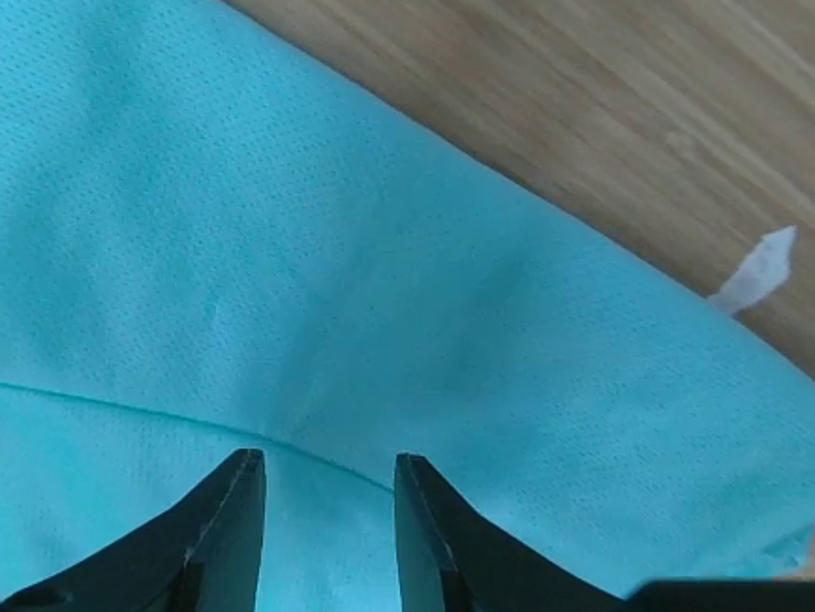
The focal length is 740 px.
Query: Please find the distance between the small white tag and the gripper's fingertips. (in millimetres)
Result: around 101 millimetres
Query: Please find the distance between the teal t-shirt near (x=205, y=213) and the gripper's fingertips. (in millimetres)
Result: around 57 millimetres
